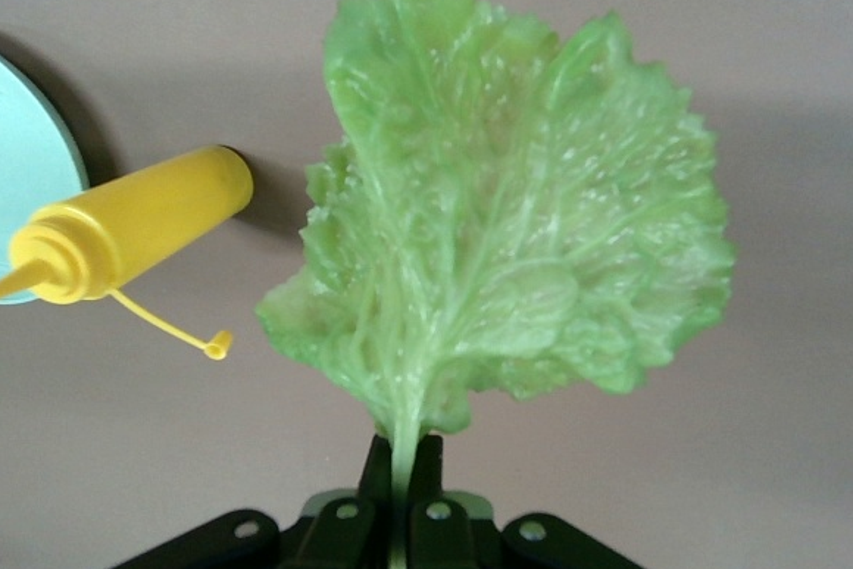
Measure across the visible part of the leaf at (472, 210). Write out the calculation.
Real size ≈ 11.4 cm
Edges: (325, 39), (630, 392)
Apparent size = sqrt((630 - 325)^2 + (392 - 39)^2) = 467 px
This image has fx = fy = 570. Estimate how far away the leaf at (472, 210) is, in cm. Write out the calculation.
Distance from the camera = focal length * real size / apparent size = 570 * 11.4 / 467 = 13.9 cm
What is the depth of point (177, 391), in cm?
46.6
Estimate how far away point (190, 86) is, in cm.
35.8
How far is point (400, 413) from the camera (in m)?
0.142
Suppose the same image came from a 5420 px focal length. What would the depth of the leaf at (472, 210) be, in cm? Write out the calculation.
Distance from the camera = focal length * real size / apparent size = 5420 * 11.4 / 467 = 132.3 cm
